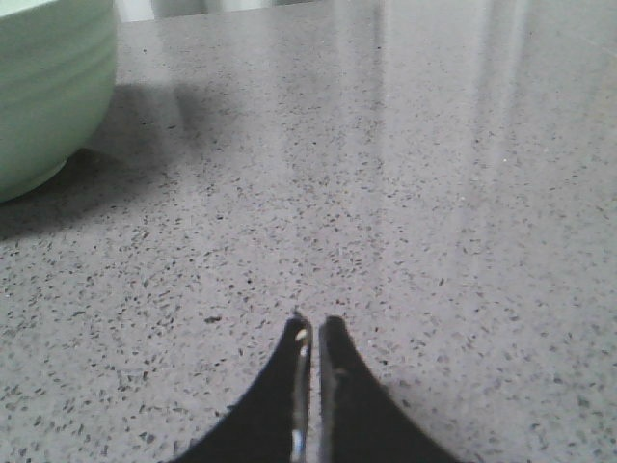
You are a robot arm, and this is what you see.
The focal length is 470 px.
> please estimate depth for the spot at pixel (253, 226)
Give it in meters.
approximately 0.226 meters
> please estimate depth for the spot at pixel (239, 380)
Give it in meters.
approximately 0.159 meters
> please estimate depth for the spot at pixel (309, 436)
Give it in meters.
approximately 0.141 meters
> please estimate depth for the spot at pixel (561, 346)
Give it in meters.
approximately 0.160 meters
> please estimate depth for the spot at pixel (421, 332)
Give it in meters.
approximately 0.169 meters
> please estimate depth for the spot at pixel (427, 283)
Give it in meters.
approximately 0.188 meters
